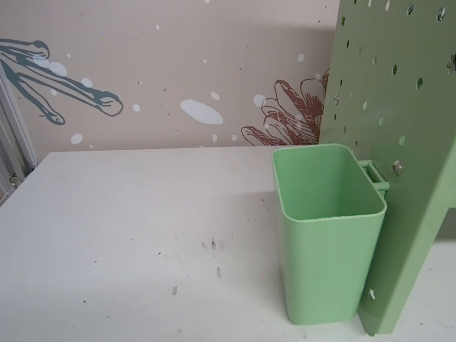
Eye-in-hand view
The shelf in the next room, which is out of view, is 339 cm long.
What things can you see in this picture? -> Green container, green perforated panel, white tabletop, patterned wall
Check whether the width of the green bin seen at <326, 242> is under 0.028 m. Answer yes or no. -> No
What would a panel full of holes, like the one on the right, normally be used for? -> Hanging tools or accessories
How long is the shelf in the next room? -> The shelf in the next room is 339 cm long.
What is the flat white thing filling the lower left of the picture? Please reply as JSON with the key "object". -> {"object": "tabletop"}
